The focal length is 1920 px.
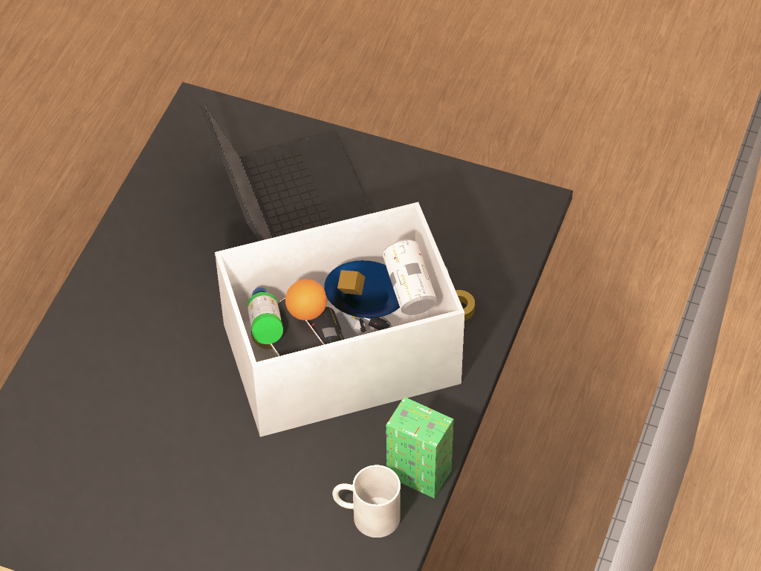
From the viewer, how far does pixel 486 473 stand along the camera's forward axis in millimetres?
4294

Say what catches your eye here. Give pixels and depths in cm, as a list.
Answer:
- can (409, 276): 336.7 cm
- mug (374, 500): 334.3 cm

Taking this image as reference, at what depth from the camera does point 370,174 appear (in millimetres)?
3795

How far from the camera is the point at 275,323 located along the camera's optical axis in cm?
336.0

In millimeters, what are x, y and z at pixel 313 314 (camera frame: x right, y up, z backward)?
(-118, -52, -3402)

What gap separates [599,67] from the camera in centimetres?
503.7

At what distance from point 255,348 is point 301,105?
153.6cm

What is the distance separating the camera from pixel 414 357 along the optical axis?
338.1cm

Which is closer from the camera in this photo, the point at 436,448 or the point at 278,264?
the point at 436,448

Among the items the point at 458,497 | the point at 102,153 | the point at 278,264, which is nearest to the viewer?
the point at 278,264

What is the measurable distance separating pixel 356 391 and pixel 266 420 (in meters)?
0.17

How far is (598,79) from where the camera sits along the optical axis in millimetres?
5011

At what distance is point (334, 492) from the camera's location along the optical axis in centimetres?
327.8

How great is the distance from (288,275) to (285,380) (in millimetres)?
266

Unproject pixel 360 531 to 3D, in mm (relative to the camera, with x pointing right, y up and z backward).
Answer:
(-35, -426, -3311)

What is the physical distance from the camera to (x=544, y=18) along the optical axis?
202.60 inches

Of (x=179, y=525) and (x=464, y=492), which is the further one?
(x=464, y=492)

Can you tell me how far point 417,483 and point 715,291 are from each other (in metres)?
0.62
